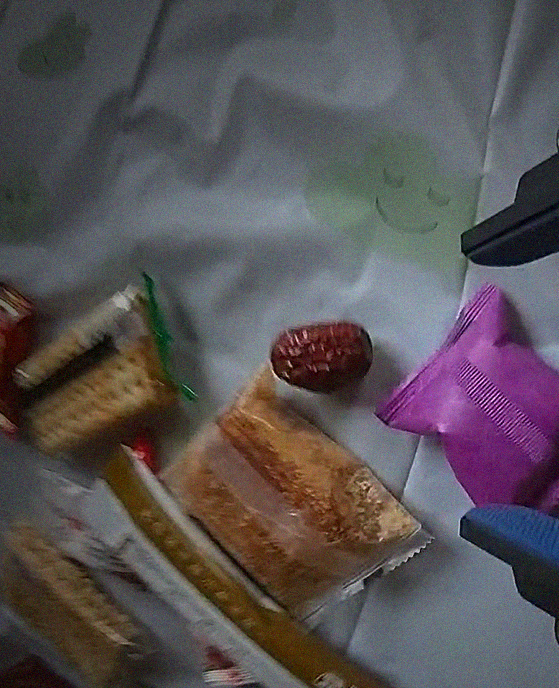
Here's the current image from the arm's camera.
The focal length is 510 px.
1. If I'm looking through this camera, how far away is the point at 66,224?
9.4 inches
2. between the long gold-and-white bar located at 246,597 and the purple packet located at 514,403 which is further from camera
the long gold-and-white bar
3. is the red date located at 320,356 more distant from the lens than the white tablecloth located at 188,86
no
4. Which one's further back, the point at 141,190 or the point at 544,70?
the point at 141,190
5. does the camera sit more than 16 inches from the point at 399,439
no
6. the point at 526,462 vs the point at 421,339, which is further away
the point at 421,339
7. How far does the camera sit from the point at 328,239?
7.0 inches
